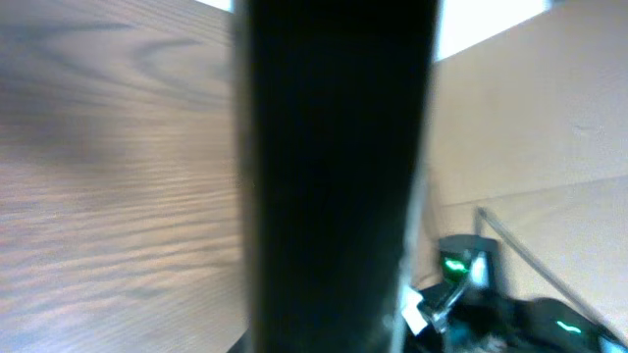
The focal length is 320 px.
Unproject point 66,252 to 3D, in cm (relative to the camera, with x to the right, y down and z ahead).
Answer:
(-20.8, 6.3, 26.2)

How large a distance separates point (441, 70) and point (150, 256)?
0.87 metres

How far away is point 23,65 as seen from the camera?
0.876ft

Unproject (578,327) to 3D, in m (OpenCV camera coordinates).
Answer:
(0.244, 0.140, 0.294)

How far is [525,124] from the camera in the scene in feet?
2.59

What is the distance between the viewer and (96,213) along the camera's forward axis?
0.931 ft

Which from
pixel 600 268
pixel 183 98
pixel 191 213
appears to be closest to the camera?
pixel 191 213

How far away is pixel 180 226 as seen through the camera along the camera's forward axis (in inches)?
13.34

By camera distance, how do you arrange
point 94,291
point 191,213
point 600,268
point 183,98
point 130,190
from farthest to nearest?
point 600,268 > point 183,98 > point 191,213 > point 130,190 > point 94,291

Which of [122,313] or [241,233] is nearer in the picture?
[122,313]

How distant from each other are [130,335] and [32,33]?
11.06 inches

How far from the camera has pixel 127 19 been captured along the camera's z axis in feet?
1.13

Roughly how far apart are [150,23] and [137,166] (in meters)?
0.17

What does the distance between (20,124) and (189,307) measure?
222 millimetres

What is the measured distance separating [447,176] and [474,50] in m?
0.35

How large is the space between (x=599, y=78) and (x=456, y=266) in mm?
679

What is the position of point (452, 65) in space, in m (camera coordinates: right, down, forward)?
(0.377, -0.308, 0.876)

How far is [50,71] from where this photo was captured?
0.28 meters

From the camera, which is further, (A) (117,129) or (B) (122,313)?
(A) (117,129)

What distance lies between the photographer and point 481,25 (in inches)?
30.57

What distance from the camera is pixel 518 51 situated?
30.73 inches

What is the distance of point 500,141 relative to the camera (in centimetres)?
82.7

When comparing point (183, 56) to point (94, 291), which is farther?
point (183, 56)
